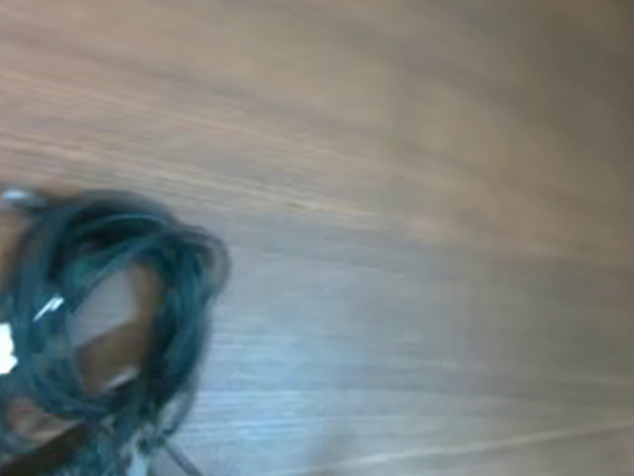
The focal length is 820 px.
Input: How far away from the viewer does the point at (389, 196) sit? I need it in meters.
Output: 0.45
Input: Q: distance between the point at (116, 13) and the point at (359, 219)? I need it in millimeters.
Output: 155
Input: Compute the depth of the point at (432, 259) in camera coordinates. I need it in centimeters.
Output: 47
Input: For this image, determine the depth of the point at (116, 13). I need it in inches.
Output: 14
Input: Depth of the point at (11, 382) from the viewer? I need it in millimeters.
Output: 317
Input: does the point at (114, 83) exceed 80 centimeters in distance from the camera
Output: no
